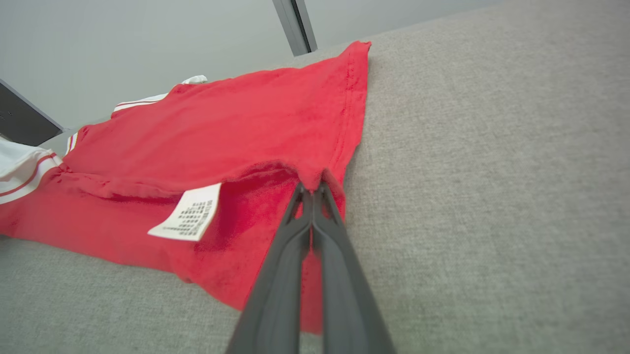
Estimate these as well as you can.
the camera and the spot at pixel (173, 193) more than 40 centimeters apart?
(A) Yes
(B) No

B

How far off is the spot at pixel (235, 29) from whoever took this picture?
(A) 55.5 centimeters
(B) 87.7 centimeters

A

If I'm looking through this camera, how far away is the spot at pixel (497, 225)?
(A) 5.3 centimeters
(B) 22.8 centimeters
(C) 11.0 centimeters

C

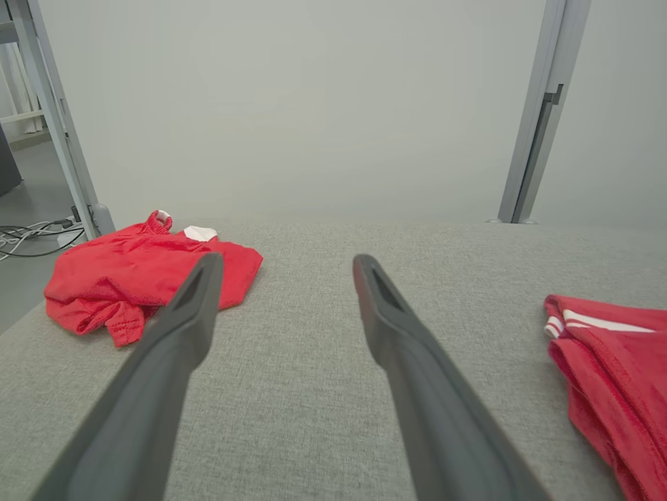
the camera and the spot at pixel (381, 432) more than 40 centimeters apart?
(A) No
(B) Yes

A

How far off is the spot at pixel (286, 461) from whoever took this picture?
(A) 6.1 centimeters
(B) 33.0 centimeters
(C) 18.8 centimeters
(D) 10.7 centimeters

C

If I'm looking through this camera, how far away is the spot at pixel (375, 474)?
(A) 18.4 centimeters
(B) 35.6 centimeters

A

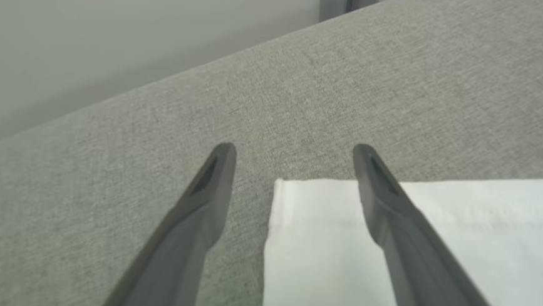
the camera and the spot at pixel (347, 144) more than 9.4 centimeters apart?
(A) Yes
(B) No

A

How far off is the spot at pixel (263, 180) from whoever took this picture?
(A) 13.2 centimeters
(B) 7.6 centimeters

A

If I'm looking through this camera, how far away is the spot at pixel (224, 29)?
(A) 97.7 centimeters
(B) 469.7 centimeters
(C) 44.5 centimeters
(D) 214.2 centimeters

C

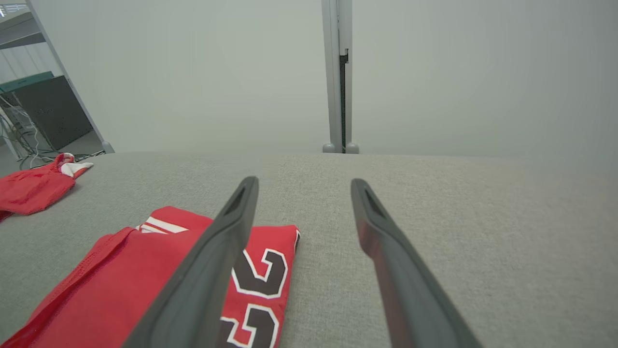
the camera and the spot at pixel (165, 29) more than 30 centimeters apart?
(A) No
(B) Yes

B

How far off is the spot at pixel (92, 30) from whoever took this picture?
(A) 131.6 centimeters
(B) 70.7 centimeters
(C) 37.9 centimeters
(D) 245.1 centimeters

B

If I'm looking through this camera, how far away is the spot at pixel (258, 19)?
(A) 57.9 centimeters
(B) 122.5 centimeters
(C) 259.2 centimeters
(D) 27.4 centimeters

A

